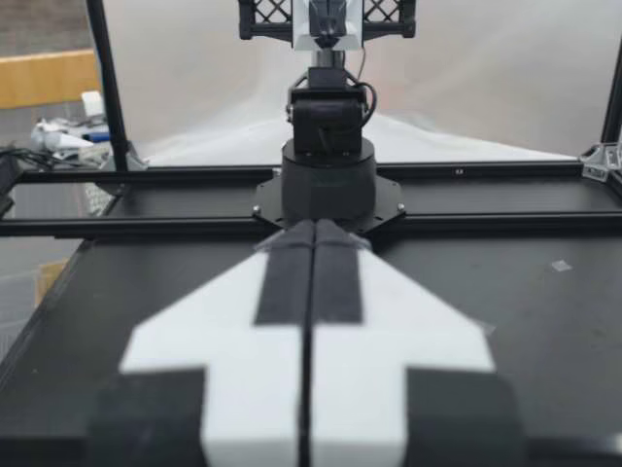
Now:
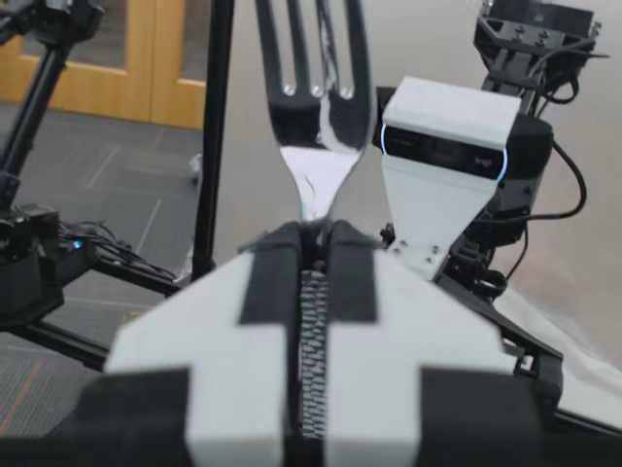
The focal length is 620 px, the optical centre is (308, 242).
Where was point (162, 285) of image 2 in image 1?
[91, 175]
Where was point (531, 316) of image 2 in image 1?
[387, 122]
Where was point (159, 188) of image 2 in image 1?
hidden
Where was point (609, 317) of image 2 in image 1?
[442, 100]
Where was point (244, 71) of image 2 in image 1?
out of view
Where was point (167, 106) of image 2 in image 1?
out of view
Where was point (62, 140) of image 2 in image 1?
out of view
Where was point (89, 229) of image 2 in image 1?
[7, 146]
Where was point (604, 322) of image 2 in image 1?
[439, 105]
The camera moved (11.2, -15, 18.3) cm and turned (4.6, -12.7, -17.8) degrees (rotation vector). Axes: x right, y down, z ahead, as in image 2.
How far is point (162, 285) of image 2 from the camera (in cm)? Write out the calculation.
In image 1: (91, 175)
Lens distortion: small
With the camera's turn undone = (91, 175) rotated by (-4.6, 12.7, 17.8) degrees = (257, 187)
Shift in y = 187 − 285 = -98 px
Pixels from centre = 187 − 242 = -55 px
Depth = (focal length × move down − pixels from centre × move ahead) ÷ shift = (620 × (-15) − (-55) × 18.3) ÷ (-98) = (-9300 − (-1006.5)) ÷ (-98) = -8293.5 ÷ (-98) = 84.6 cm
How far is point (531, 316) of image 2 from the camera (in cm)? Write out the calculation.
In image 1: (387, 122)
Lens distortion: small
With the camera's turn undone = (387, 122) rotated by (-4.6, 12.7, 17.8) degrees = (557, 220)
Shift in y = 220 − 316 = -96 px
Pixels from centre = 220 − 242 = -22 px
Depth = (focal length × move down − pixels from centre × move ahead) ÷ shift = (620 × (-15) − (-22) × 18.3) ÷ (-96) = (-9300 − (-402.6)) ÷ (-96) = -8897.4 ÷ (-96) = 92.7 cm
